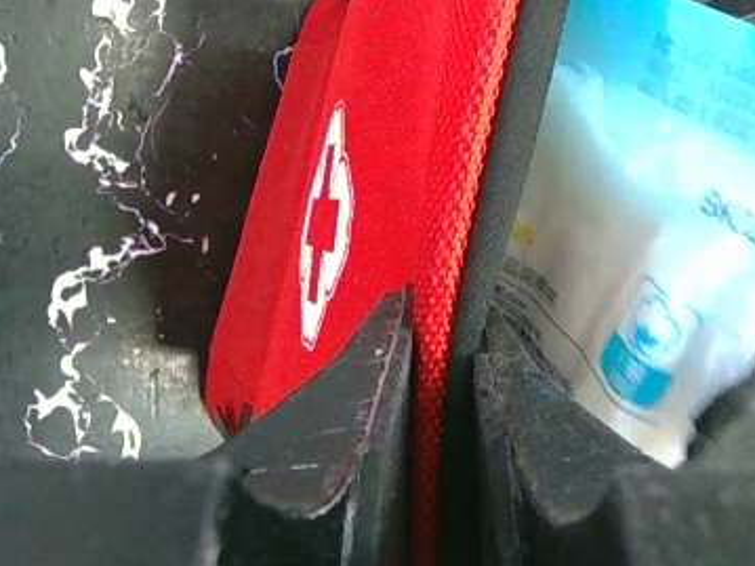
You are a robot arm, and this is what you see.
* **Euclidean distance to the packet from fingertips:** 5.6 cm
